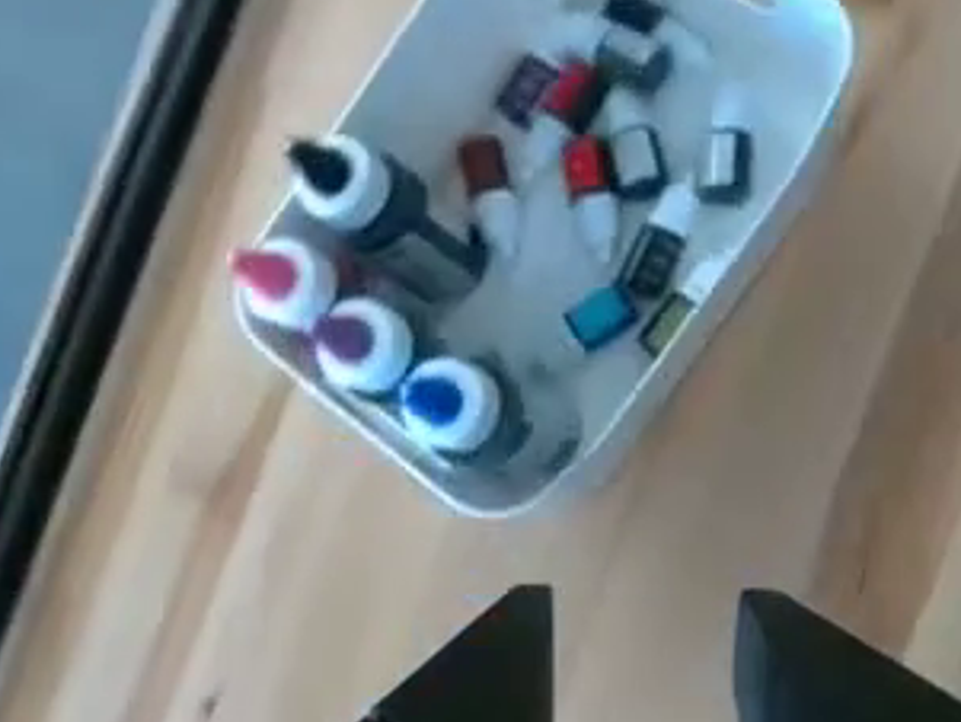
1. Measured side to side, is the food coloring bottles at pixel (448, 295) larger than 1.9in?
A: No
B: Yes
A
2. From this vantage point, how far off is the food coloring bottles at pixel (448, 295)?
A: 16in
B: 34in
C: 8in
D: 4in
A
